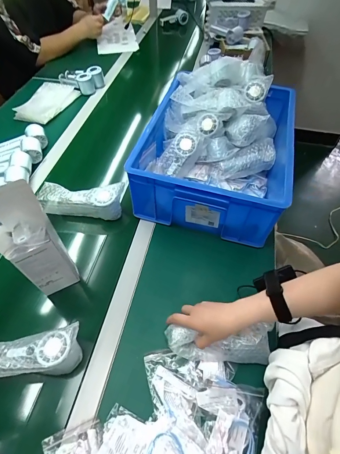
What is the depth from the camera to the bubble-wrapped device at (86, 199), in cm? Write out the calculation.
Edge pixels: (38, 200), (120, 200)
Real size parallel to the image plane: about 20.7 cm
Size in pixels = 120 - 38 = 82 px
Focal length: about 270 px
Depth = focal length * real size / size in pixels = 270 * 20.7 / 82 = 68.2 cm
